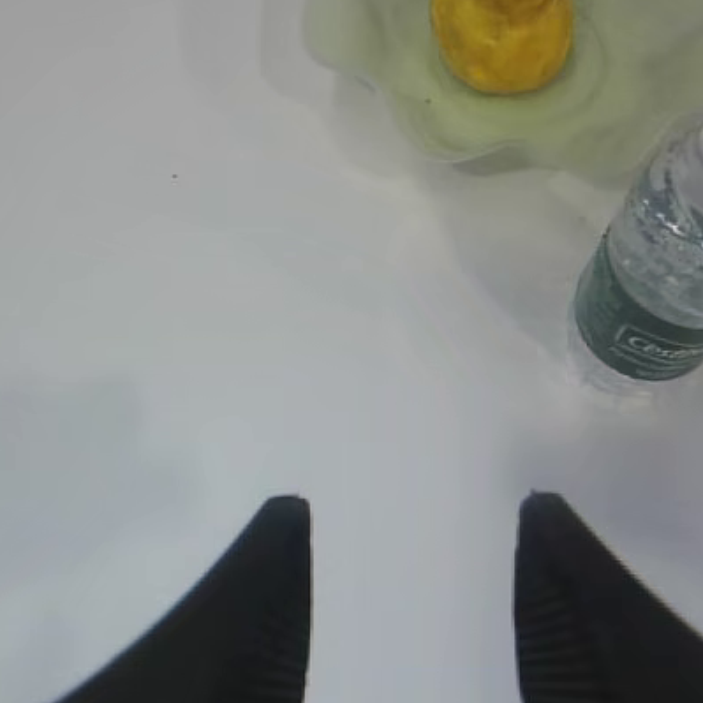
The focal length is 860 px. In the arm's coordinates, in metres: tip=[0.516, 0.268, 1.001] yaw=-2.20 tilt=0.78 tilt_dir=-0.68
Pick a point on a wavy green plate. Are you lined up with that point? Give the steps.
Wavy green plate: at (363, 41)
Spot straight below the gripper: (370, 651)
Error right in the image ≈ -0.011 m
Error up in the image ≈ 0.272 m
Image right, in the arm's axes = (cos(yaw), sin(yaw)) = (cos(-2.20), sin(-2.20)) = (-0.589, -0.808)
Image up, in the arm's axes = (-sin(yaw), cos(yaw)) = (0.808, -0.589)
Move = error right * image right + error up * image up = -0.011 * (-0.589, -0.808) + 0.272 * (0.808, -0.589) = (0.226, -0.151) m
New position = tip + move = (0.516, 0.268) + (0.226, -0.151) = (0.742, 0.117) m
Distance to move = sqrt(0.226^2 + (-0.151)^2) = 0.272 m
Lined up (within 0.02 m)? 0.272 >= 0.02, so no
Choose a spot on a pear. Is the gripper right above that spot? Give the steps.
Pear: at (503, 14)
Spot straight below the gripper: (370, 651)
Error right in the image ≈ 0.051 m
Error up in the image ≈ 0.263 m
Image right, in the arm's axes = (cos(yaw), sin(yaw)) = (cos(-2.20), sin(-2.20)) = (-0.589, -0.808)
Image up, in the arm's axes = (-sin(yaw), cos(yaw)) = (0.808, -0.589)
Move = error right * image right + error up * image up = 0.051 * (-0.589, -0.808) + 0.263 * (0.808, -0.589) = (0.182, -0.196) m
New position = tip + move = (0.516, 0.268) + (0.182, -0.196) = (0.698, 0.072) m
Distance to move = sqrt(0.182^2 + (-0.196)^2) = 0.267 m
Lined up (within 0.02 m)? 0.267 >= 0.02, so no
